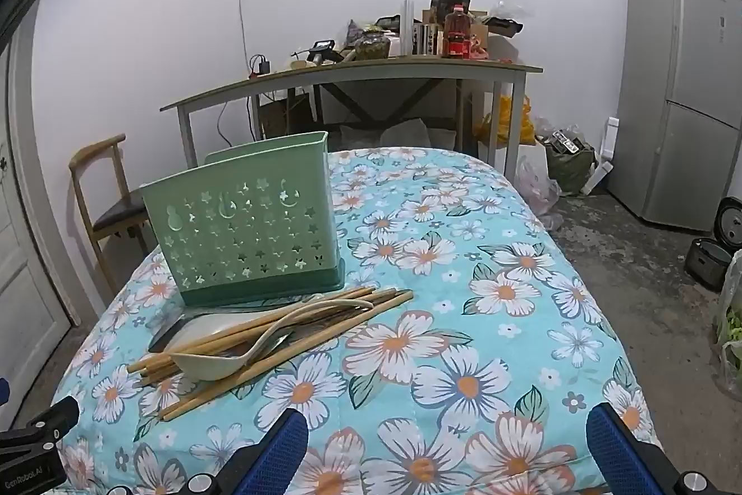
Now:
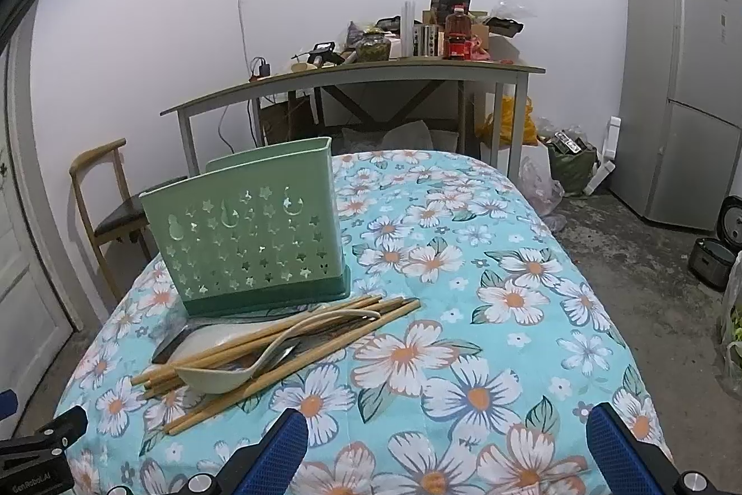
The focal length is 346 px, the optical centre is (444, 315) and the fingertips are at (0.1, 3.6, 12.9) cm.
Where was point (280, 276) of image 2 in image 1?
[276, 267]
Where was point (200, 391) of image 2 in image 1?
[195, 378]
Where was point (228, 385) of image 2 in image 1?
[222, 371]
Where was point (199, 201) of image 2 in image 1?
[198, 193]
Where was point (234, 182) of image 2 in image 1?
[232, 174]
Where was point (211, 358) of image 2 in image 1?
[207, 346]
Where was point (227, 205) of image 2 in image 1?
[224, 196]
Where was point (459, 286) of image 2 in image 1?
[452, 279]
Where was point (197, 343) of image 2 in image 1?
[193, 331]
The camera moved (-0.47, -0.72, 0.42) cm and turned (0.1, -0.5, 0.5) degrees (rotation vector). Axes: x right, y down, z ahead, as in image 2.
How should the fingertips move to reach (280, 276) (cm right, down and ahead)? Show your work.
Match in image 1: (276, 267)
Lens distortion: too large to triangulate
Depth by eye ≈ 29.1 cm
Right of the camera ≈ -15.0 cm
Down from the camera ≈ -3.5 cm
From the fingertips = (right, down, depth) - fingertips = (-15.0, -3.5, 29.1) - (0.1, 3.6, 12.9) = (-15.1, -7.1, 16.2) cm
Between the fingers? no
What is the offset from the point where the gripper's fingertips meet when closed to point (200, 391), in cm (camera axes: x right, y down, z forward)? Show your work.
Match in image 1: (195, 378)
Lens distortion: too large to triangulate
Depth by eye ≈ 21.9 cm
Right of the camera ≈ -19.4 cm
Down from the camera ≈ 6.0 cm
From the fingertips = (right, down, depth) - fingertips = (-19.4, 6.0, 21.9) - (0.1, 3.6, 12.9) = (-19.5, 2.4, 9.0) cm
Between the fingers? no
